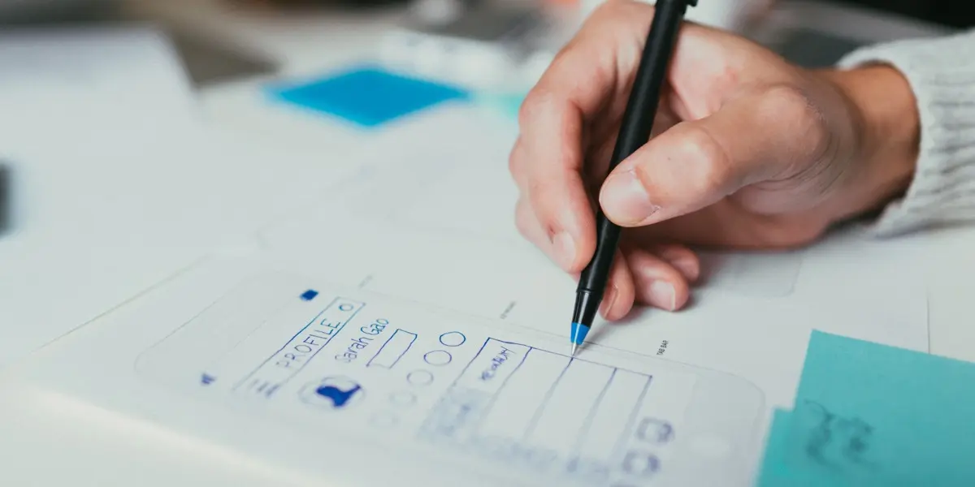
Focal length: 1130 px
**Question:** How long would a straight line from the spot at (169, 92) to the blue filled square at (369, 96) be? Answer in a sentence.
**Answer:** The blue filled square at (369, 96) lies at a distance from the spot at (169, 92) of about 9.6 centimeters.

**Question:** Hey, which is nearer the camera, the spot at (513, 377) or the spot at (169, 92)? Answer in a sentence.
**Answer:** Between the spot at (513, 377) and the spot at (169, 92), the lens is nearest to the spot at (513, 377).

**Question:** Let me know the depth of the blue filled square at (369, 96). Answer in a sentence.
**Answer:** The distance from the camera to the blue filled square at (369, 96) is 55.9 centimeters.

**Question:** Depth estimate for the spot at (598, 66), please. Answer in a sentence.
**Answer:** The spot at (598, 66) appears at a camera distance of 40.1 centimeters.

